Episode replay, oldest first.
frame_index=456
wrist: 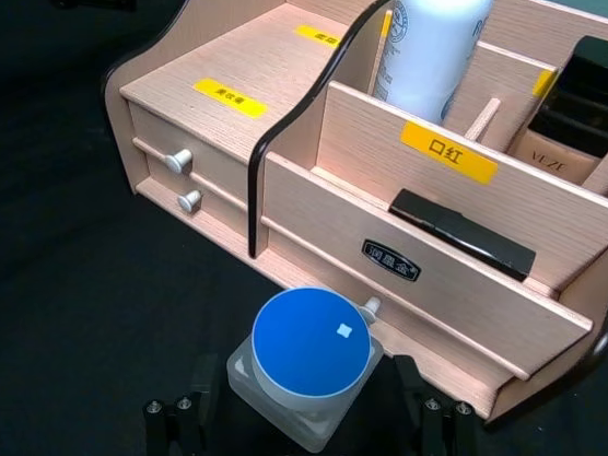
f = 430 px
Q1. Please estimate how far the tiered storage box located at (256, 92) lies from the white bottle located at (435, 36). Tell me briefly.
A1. About 4.3in.

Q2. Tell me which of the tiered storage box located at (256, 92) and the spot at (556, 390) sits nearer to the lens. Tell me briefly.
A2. The spot at (556, 390), I think.

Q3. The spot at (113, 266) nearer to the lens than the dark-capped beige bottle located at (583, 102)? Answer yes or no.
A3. No.

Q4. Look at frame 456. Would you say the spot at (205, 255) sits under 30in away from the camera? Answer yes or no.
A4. Yes.

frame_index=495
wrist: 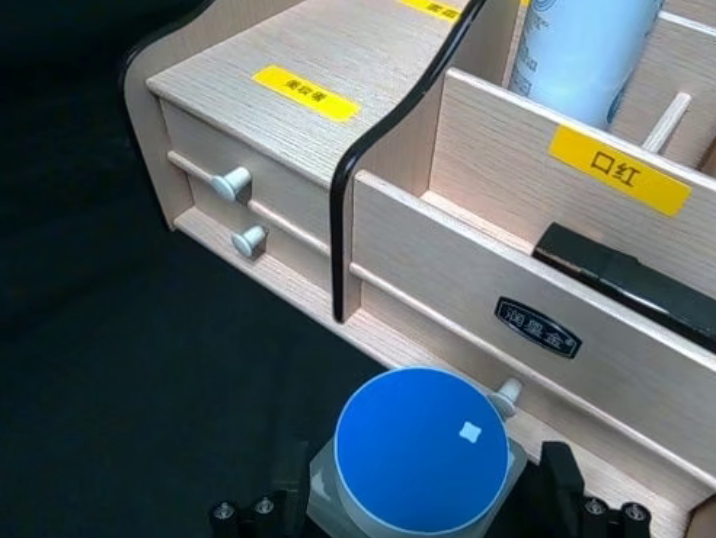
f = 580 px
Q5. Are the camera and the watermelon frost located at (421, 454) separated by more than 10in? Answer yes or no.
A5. No.

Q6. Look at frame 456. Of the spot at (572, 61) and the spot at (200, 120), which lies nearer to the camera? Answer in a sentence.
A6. I'd say the spot at (572, 61).

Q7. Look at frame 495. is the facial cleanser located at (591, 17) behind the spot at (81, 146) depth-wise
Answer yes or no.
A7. No.

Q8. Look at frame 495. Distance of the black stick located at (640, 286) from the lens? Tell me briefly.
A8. Looks like 7.9in.

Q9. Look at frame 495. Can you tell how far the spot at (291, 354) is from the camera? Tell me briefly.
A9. 10.0in.

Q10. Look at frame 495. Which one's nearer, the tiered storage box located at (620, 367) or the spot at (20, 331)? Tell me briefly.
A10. Should be the tiered storage box located at (620, 367).

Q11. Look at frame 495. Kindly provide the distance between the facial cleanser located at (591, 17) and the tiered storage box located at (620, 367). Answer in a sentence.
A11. They're about 4.5in apart.

